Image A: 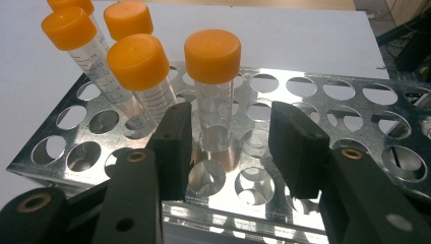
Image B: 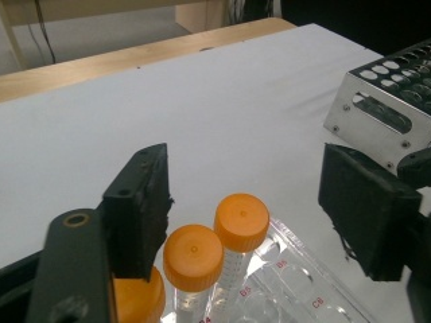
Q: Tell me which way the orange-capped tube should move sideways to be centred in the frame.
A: right
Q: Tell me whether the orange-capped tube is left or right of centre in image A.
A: left
